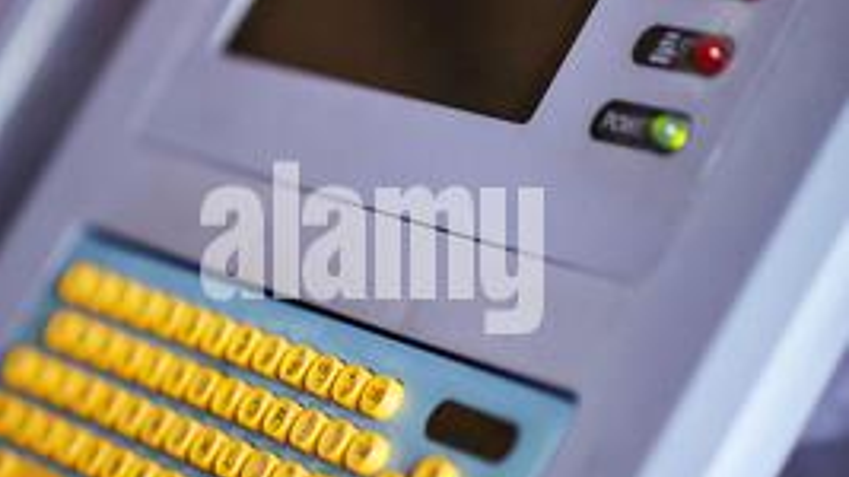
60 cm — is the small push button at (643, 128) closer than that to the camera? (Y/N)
N
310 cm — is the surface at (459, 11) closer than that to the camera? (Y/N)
Y
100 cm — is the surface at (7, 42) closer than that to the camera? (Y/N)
N
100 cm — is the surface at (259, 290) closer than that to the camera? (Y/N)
N
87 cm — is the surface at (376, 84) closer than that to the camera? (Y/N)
N
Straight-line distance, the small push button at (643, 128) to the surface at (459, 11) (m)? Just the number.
0.180
